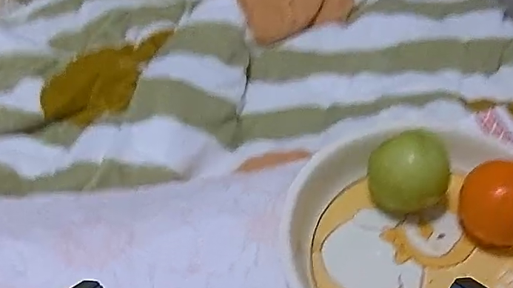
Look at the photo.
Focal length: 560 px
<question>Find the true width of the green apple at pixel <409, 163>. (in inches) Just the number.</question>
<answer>2</answer>
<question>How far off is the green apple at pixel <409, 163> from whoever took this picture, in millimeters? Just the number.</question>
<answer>330</answer>
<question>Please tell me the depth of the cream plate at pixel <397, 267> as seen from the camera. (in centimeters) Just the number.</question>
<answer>32</answer>
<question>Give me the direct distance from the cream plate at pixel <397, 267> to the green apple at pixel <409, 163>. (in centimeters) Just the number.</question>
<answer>6</answer>
